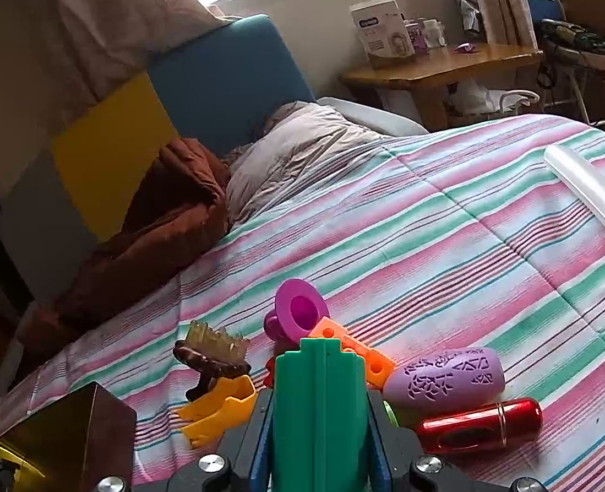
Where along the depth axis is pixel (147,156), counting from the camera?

84.7 centimetres, roughly.

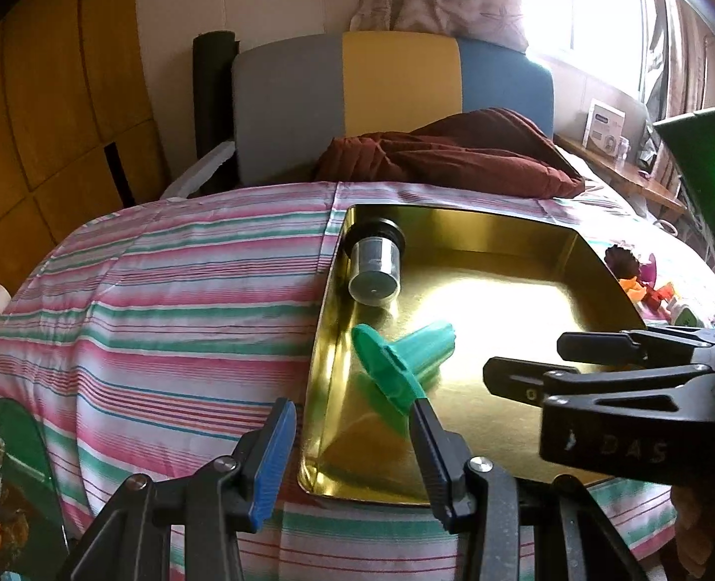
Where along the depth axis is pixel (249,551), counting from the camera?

12.5 centimetres, roughly.

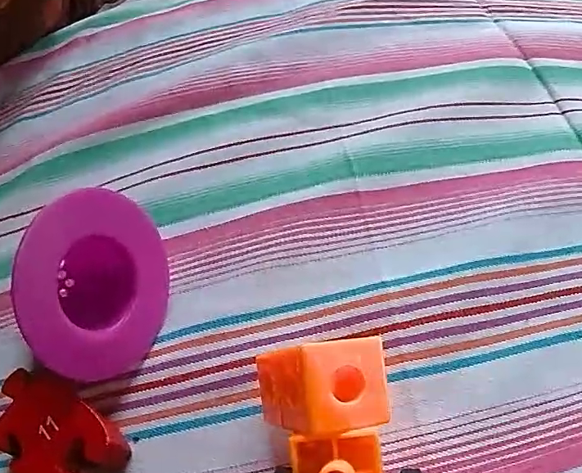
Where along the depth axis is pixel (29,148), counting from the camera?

22.4 centimetres, roughly.

